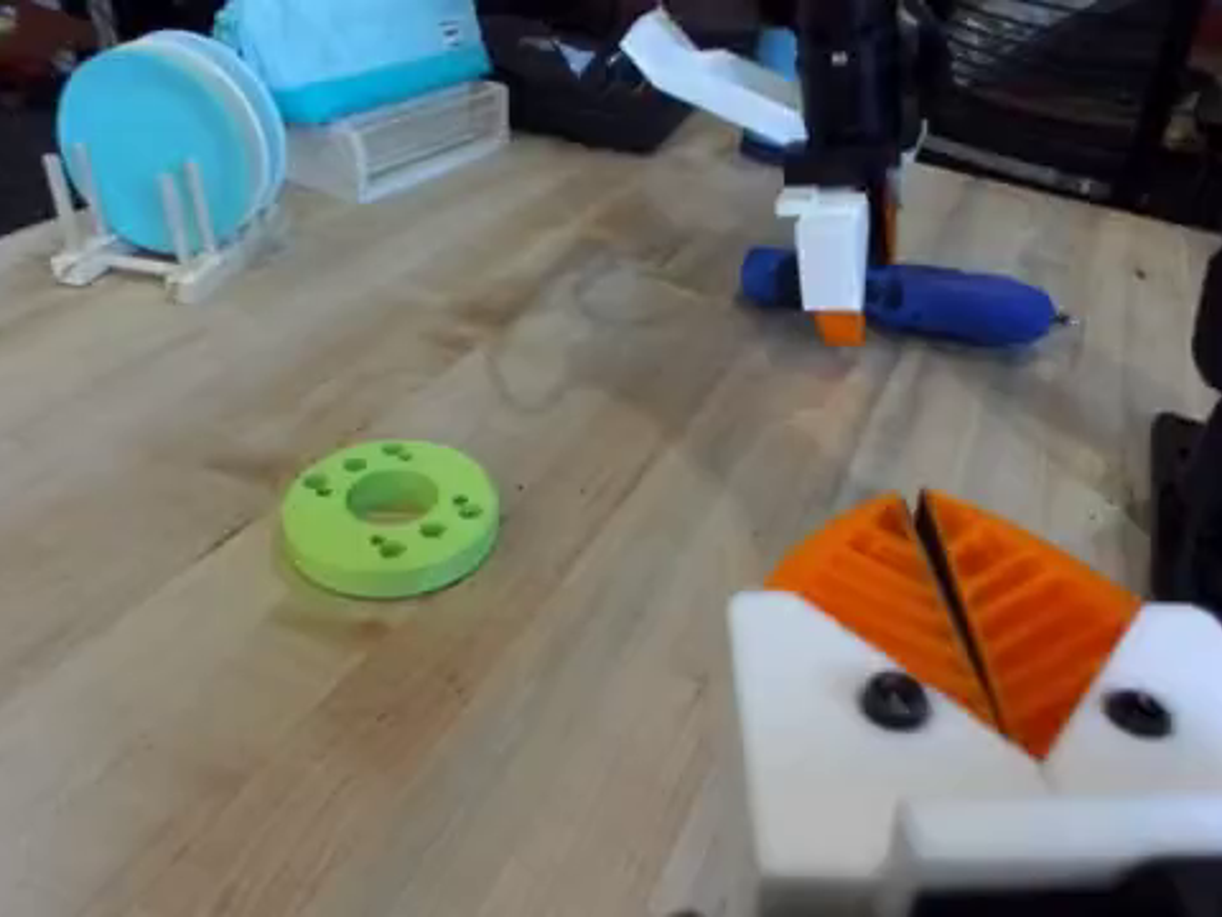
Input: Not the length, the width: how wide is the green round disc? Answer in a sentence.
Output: The real width of the green round disc is roughly 86mm.
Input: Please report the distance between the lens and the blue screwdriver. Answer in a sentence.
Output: The camera is separated from the blue screwdriver by 599mm.
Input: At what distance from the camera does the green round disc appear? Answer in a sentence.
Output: The distance from the camera to the green round disc is 411mm.
